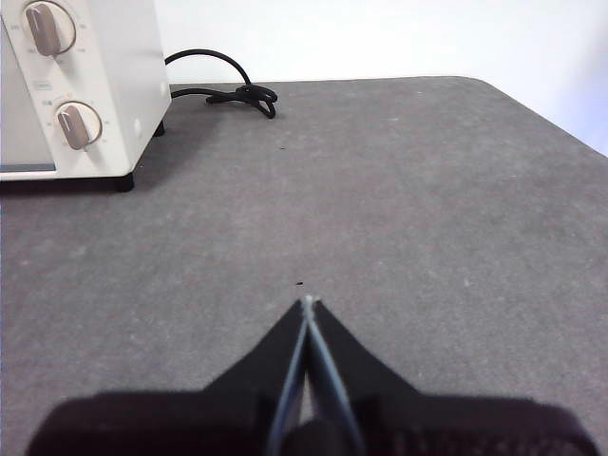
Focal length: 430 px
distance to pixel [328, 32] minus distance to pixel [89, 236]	35.7 cm
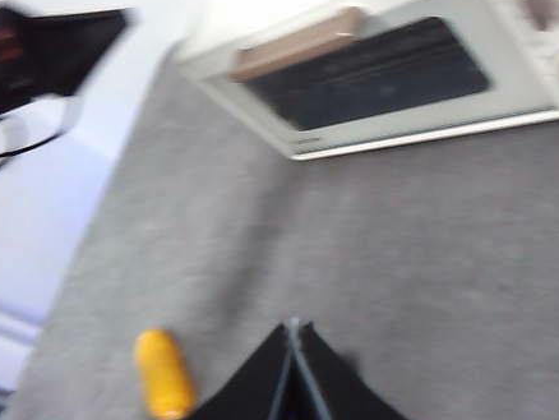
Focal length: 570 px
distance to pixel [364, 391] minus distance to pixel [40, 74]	-32.6 cm
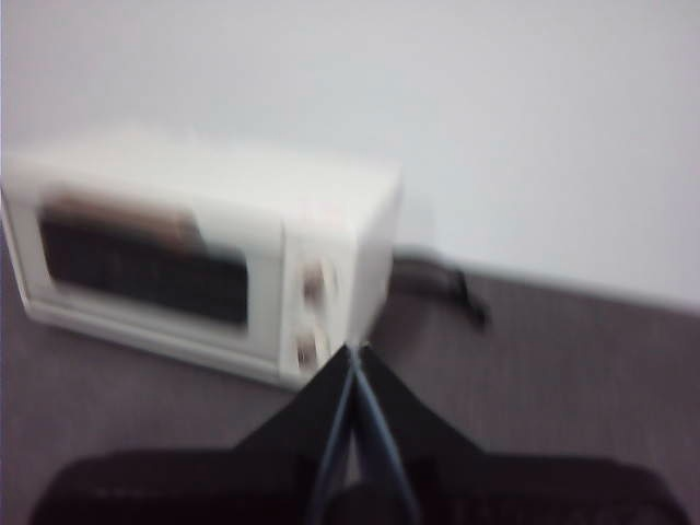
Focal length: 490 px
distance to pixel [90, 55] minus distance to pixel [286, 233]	38.8 cm
